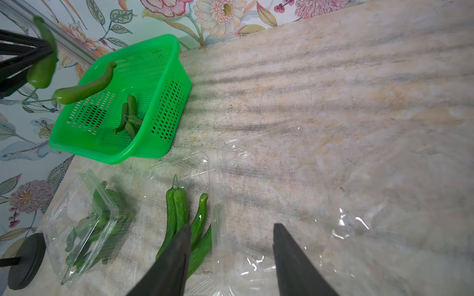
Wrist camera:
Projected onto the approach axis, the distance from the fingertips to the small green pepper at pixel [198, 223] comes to 0.110 meters.
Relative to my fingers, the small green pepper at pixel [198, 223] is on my left.
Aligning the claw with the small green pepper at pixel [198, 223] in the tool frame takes 0.051 meters to the left and 0.128 meters down.
